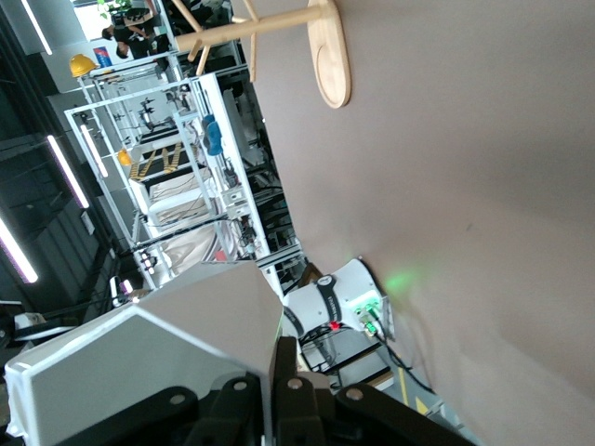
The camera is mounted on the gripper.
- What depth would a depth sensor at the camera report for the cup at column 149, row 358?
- 15.4 centimetres
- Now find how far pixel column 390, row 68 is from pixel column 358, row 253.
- 55.4 centimetres
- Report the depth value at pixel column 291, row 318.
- 90.1 centimetres
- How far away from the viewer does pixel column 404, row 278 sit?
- 80.5 centimetres
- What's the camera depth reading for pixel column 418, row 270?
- 73.5 centimetres
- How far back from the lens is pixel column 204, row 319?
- 14.2 centimetres
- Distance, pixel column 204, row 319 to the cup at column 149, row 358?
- 3.5 centimetres
